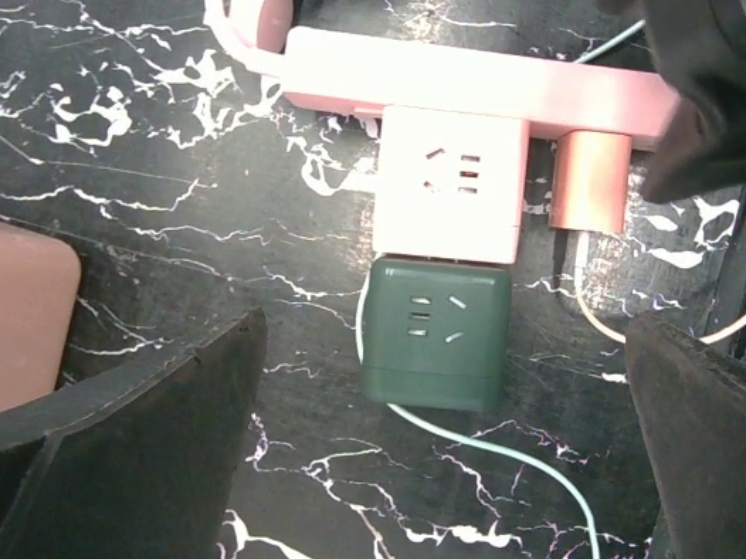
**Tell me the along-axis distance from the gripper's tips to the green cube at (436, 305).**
approx. 5.5cm

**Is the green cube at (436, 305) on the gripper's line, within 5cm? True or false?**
false

